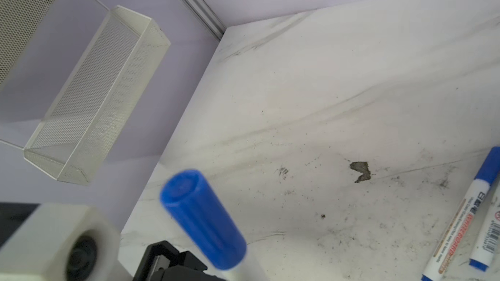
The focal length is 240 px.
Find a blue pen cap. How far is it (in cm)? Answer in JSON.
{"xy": [191, 203], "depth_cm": 6.8}
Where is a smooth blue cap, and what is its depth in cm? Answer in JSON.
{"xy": [493, 164], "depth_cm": 22.7}
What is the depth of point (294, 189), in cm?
36.0
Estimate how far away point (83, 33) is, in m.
0.507
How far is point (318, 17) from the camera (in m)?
0.466
